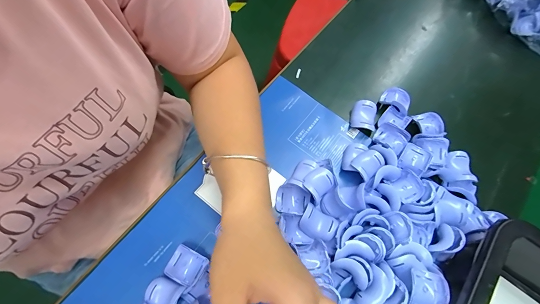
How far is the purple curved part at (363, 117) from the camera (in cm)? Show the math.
Edges: (363, 99), (363, 128)
Real span ≈ 3.6 cm
Span in the image = 128 − 99 = 29 px
Focal length ≈ 290 px
Depth = focal length × real span ÷ span in the image = 290 × 3.6 ÷ 29 = 36.0 cm
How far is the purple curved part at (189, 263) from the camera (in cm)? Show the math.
Edges: (195, 251), (176, 282)
Real span ≈ 3.6 cm
Span in the image = √((195 − 176)² + (282 − 251)²) = 36 px
Depth = focal length × real span ÷ span in the image = 290 × 3.6 ÷ 36 = 29.0 cm
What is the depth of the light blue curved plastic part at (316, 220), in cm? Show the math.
Edges: (302, 215), (334, 236)
Real span ≈ 4.0 cm
Span in the image = √((334 − 302)² + (236 − 215)²) = 38 px
Depth = focal length × real span ÷ span in the image = 290 × 4.0 ÷ 38 = 30.5 cm
